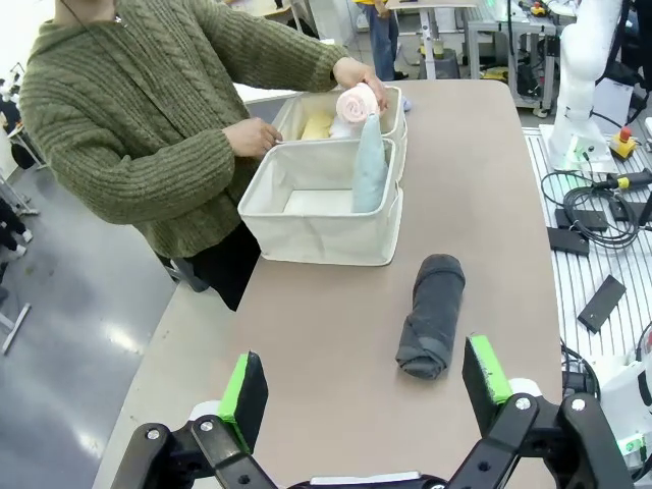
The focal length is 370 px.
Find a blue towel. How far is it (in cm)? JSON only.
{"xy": [370, 172], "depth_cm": 67.7}
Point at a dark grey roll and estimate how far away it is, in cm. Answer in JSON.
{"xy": [424, 354], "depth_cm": 49.1}
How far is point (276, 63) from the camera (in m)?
0.80
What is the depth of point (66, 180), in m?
0.51
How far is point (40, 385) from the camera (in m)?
1.77
